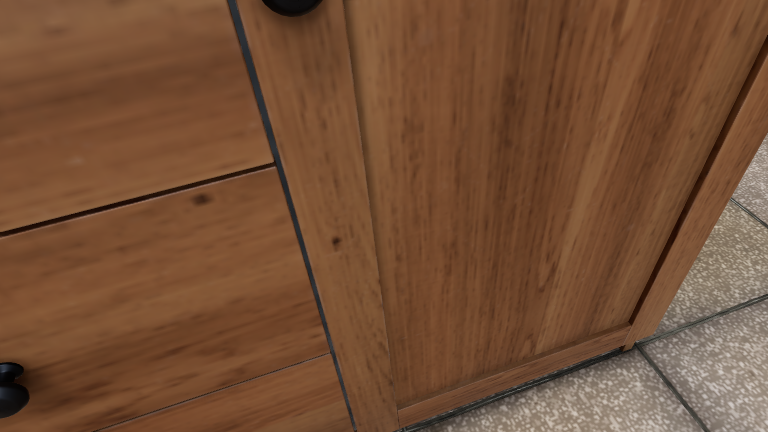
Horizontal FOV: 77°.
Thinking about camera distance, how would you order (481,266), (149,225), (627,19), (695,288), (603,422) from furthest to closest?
(695,288)
(603,422)
(481,266)
(627,19)
(149,225)

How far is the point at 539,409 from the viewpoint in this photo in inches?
28.61

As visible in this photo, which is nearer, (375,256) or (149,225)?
(149,225)

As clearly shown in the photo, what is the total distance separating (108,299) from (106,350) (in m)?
0.059

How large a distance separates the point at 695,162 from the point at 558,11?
0.265m

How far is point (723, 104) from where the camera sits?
0.434 m

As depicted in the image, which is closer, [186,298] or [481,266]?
[186,298]

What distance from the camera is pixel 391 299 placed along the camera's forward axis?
46.5 centimetres

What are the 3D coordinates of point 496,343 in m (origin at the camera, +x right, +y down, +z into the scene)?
(0.138, 0.157, 0.596)

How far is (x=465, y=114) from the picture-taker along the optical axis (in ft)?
1.140

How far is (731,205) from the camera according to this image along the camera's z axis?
0.994 metres

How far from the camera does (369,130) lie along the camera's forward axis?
330mm

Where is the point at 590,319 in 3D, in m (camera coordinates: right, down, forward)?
(0.271, 0.136, 0.637)

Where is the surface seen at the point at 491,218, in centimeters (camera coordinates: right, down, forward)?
(9.6, 0.2, 43.4)

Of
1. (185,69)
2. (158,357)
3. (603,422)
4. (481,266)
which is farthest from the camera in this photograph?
(603,422)

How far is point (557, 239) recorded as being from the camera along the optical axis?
48.9 centimetres

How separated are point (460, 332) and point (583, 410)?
1.027ft

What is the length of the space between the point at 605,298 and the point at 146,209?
0.537 m

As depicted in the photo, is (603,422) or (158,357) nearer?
(158,357)

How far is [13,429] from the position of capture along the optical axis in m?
0.401

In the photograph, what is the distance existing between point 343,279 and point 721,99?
368 millimetres

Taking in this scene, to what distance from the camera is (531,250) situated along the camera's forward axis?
487mm

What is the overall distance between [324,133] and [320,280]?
14.1cm
